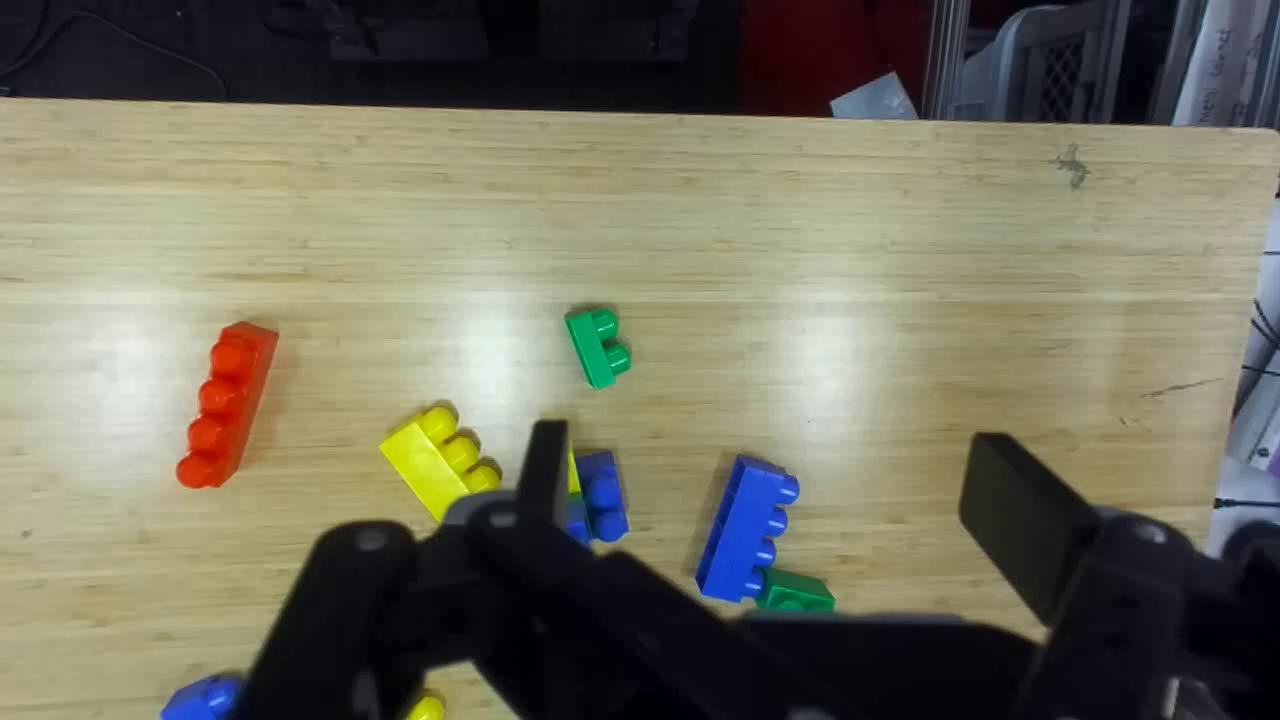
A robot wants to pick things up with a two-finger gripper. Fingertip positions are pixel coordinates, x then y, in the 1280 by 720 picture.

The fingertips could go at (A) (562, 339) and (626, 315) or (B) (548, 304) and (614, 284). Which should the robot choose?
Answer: A

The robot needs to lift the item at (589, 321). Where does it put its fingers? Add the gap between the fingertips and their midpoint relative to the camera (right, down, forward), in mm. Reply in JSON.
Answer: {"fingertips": [[567, 354], [632, 330]], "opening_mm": 59, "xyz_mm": [-35, -18, 621]}

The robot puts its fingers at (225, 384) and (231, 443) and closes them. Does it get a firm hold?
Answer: No

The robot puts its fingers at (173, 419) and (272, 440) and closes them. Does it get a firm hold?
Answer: Yes

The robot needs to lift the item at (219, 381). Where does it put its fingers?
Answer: [[191, 397], [267, 417]]

